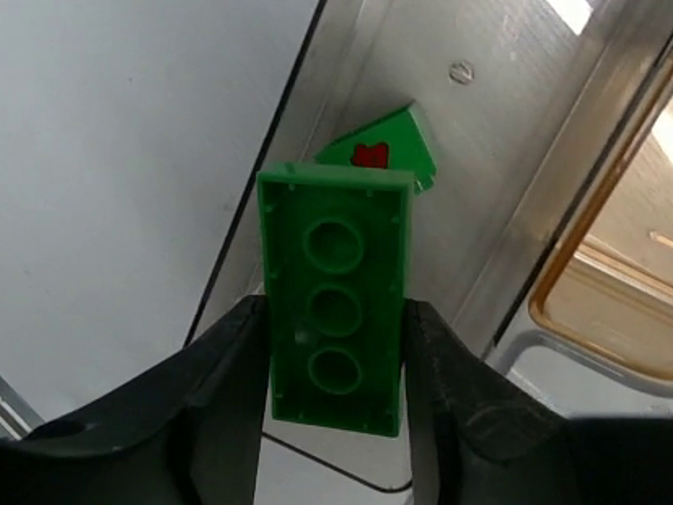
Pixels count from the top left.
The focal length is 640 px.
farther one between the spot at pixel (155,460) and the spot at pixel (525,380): the spot at pixel (525,380)
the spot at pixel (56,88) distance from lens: 0.233 m
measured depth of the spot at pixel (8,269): 0.262 m
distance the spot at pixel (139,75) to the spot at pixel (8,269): 0.100 m
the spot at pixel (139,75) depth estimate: 0.225 m
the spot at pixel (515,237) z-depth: 0.216 m
